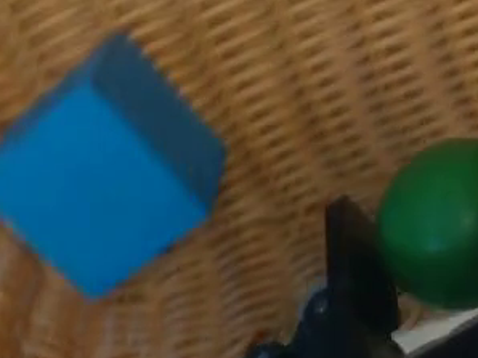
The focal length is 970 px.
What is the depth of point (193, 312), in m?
0.343
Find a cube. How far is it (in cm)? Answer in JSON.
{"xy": [100, 162], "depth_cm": 27.7}
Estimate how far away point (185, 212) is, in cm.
28.5
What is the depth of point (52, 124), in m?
0.272
